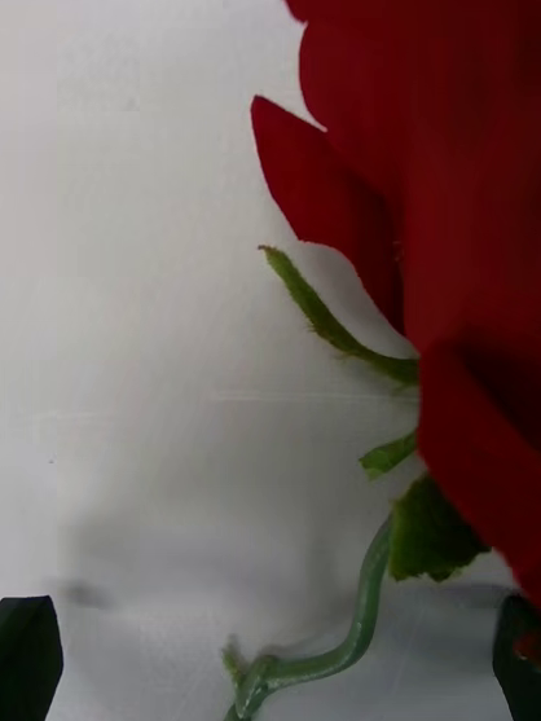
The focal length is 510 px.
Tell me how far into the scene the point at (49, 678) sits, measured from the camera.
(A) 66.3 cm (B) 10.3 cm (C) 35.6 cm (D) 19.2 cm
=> B
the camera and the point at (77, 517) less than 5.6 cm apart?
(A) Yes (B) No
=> B
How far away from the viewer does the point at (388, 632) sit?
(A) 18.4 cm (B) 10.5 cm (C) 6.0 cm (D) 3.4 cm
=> B
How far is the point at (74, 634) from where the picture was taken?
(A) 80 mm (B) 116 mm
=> B
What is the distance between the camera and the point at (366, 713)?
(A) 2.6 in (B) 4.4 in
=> B
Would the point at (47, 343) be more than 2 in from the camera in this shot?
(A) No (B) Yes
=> B
